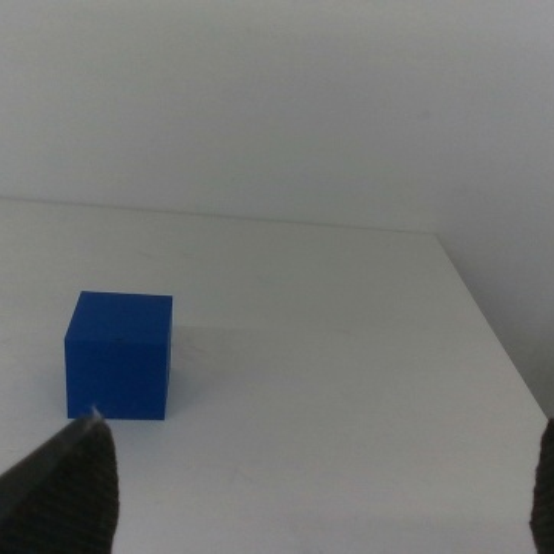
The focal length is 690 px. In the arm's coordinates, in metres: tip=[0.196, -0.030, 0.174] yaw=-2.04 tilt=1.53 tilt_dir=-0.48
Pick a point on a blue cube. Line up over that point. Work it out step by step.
Blue cube: at (117, 337)
Where the gripper would land: below the picture
Offset right in the picture ≈ -0.088 m
Offset up in the picture ≈ 0.224 m
Picture right, in the arm's axes = (cos(yaw), sin(yaw)) = (cos(-2.04), sin(-2.04)) = (-0.452, -0.892)
Picture up, in the arm's axes = (-sin(yaw), cos(yaw)) = (0.892, -0.452)
Move = offset right * picture right + offset up * picture up = -0.088 * (-0.452, -0.892) + 0.224 * (0.892, -0.452) = (0.240, -0.023) m
Goal = tip + move = (0.196, -0.030) + (0.240, -0.023) = (0.436, -0.053) m
Length of the move = sqrt(0.240^2 + (-0.023)^2) = 0.241 m
Lined up before the move (within 0.02 m)? 0.241 >= 0.02, so no
